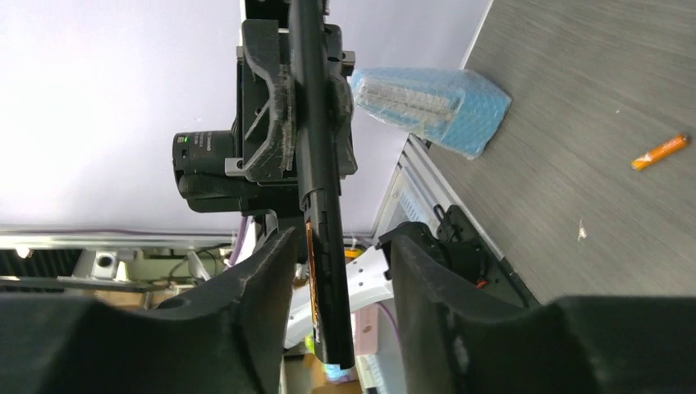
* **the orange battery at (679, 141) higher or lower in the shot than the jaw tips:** higher
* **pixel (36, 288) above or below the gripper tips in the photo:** below
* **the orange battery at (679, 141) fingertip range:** 32 cm
